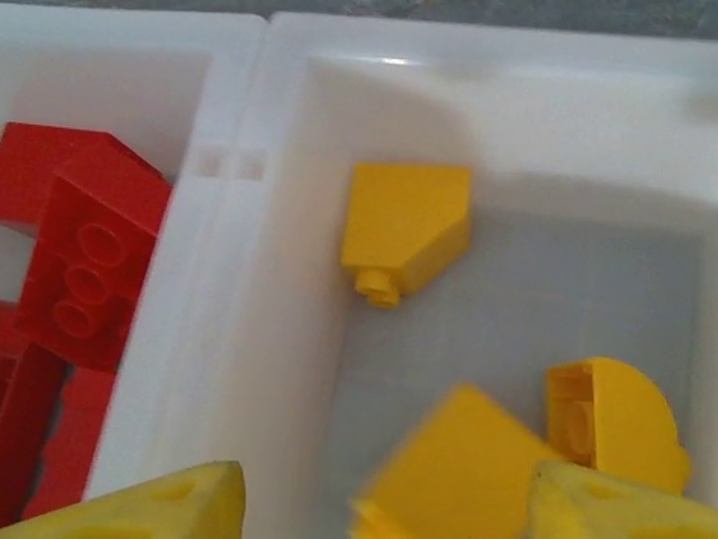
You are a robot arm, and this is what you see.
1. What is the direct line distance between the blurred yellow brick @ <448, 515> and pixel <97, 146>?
About 0.124 m.
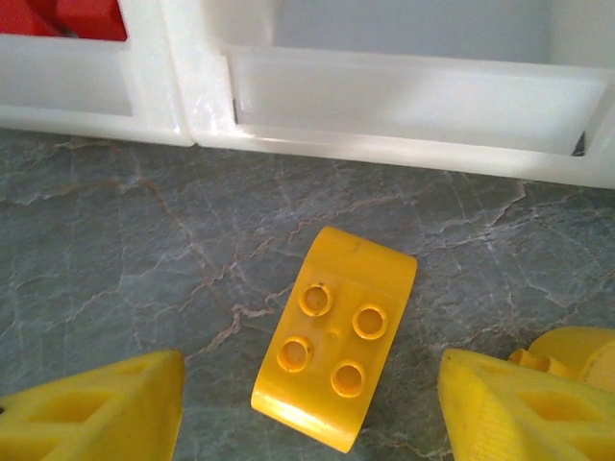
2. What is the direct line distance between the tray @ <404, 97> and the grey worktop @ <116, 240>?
About 0.114 m.
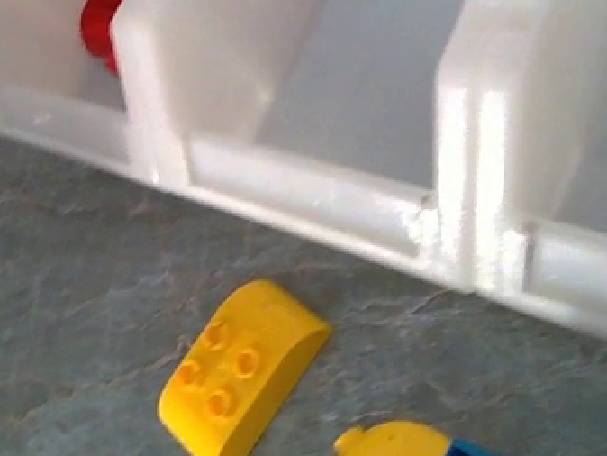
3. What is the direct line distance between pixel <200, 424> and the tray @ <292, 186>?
About 0.084 m.
